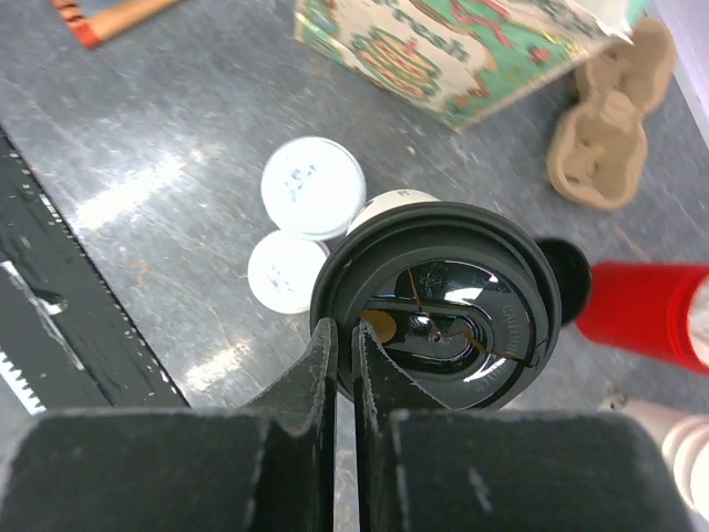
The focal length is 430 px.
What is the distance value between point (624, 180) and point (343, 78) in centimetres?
33.1

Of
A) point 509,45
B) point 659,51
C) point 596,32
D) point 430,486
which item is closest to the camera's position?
point 430,486

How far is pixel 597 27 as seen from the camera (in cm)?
23.7

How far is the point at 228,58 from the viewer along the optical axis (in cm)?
45.3

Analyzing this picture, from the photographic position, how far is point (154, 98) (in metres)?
0.44

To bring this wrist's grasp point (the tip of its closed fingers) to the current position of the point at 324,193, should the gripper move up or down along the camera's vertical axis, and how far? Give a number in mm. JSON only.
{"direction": "up", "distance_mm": 84}

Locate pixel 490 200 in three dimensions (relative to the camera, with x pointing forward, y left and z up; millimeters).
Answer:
(507, -162, 78)

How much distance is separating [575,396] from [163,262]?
512 mm

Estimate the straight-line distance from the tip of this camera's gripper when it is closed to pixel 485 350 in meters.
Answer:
0.05

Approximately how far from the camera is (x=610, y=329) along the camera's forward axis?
0.48 m

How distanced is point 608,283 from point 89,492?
0.55 meters

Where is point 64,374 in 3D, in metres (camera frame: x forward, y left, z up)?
(0.433, 0.291, -0.108)

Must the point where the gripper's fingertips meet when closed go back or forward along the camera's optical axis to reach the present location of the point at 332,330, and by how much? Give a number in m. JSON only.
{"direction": "back", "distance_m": 0.020}

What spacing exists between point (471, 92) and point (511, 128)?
15.4 cm

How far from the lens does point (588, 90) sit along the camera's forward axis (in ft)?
1.52

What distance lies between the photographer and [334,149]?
37.2 cm

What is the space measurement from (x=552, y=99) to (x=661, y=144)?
0.531 ft

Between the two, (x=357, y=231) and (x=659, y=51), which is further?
(x=659, y=51)

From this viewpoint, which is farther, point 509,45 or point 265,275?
point 265,275

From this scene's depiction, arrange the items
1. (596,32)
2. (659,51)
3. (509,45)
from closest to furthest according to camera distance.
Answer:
(596,32) → (509,45) → (659,51)

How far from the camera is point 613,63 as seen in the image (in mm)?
507

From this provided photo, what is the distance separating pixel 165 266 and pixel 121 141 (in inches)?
5.30

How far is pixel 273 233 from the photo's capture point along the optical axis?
454mm

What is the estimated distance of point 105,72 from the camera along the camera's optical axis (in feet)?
1.42

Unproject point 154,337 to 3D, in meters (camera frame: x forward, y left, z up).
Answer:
(0.452, 0.207, -0.074)

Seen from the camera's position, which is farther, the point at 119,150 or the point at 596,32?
the point at 119,150

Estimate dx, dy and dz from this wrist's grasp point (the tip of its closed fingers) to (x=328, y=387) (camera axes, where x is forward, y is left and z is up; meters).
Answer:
(-0.060, 0.003, -0.004)
